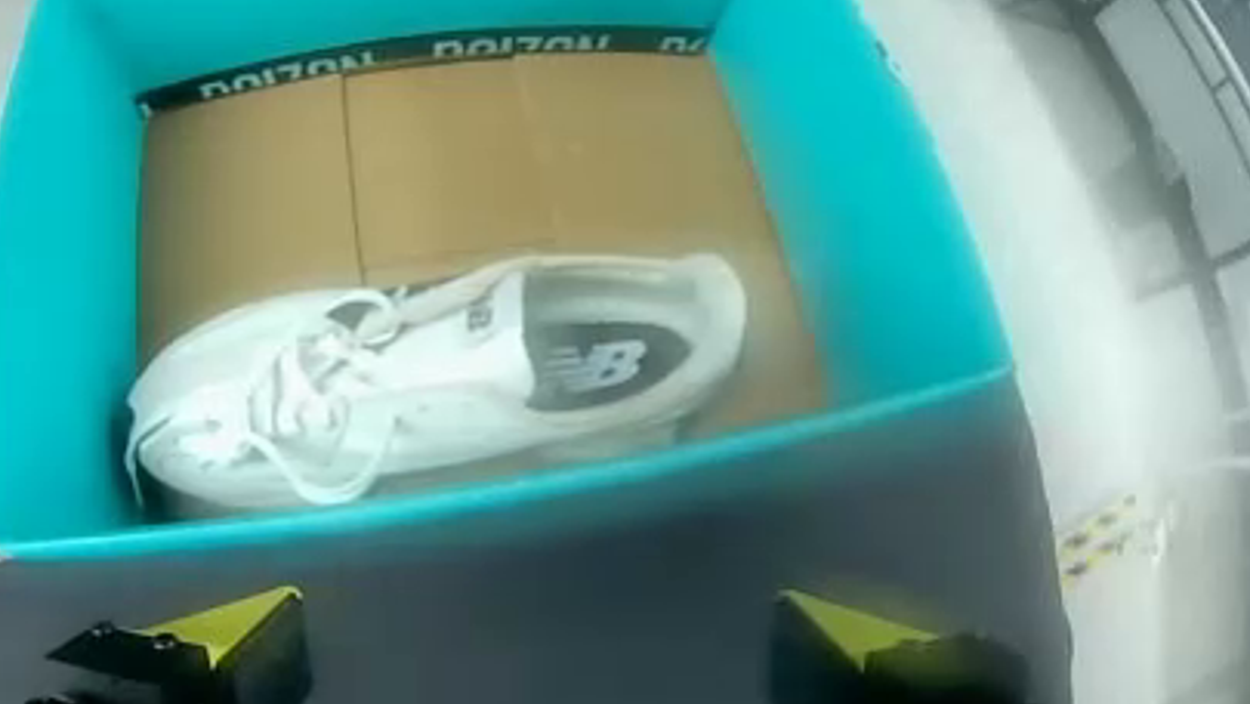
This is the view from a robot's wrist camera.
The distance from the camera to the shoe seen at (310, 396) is 10.0 inches.
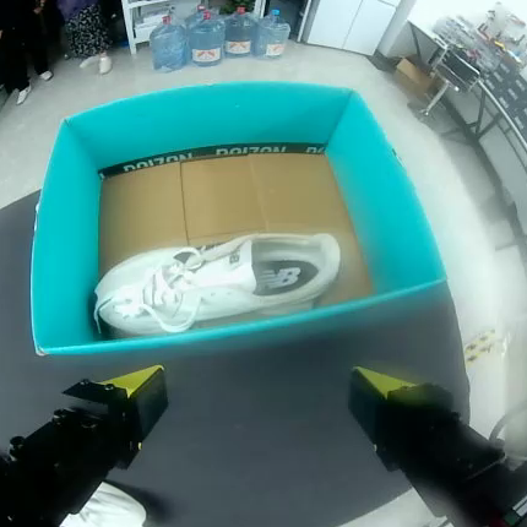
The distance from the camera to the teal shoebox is 12.1 inches.
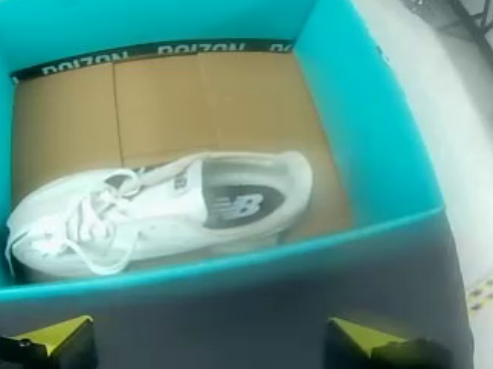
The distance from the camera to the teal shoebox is 12.2 inches.
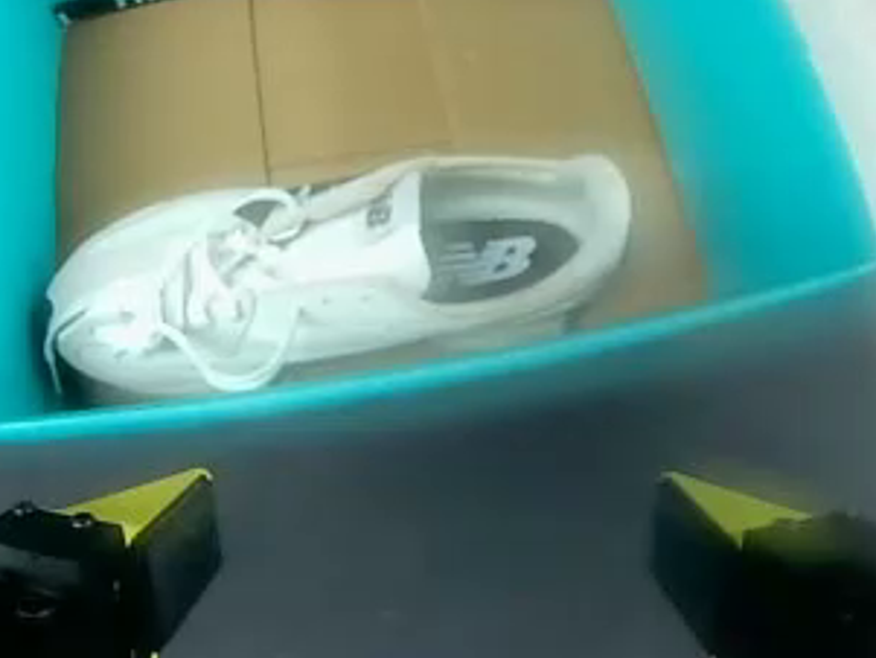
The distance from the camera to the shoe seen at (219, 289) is 9.9 inches.
